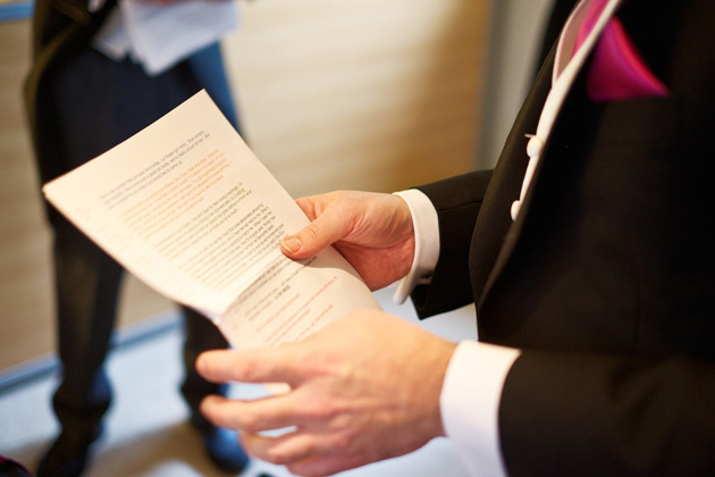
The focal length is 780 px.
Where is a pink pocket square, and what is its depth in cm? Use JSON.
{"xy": [620, 68], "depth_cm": 65.7}
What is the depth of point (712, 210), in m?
0.669
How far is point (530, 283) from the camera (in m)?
0.744
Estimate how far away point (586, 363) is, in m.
0.698
